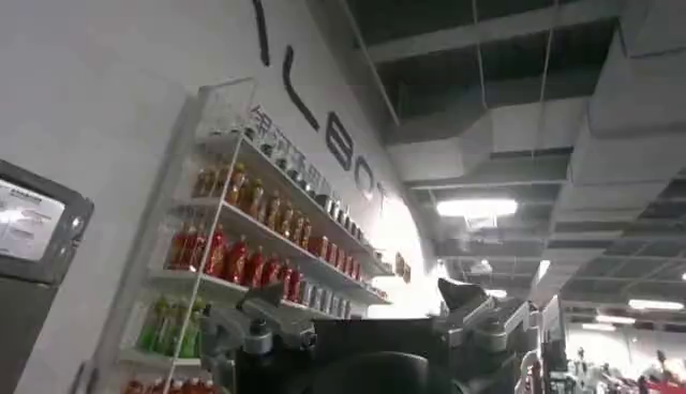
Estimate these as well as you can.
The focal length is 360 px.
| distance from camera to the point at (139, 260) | 147.9cm. |
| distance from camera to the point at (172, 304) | 146.1cm. |
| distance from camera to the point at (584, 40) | 381.4cm. |
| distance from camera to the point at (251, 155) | 172.5cm. |
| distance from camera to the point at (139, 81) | 153.2cm. |
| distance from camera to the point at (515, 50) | 411.1cm. |
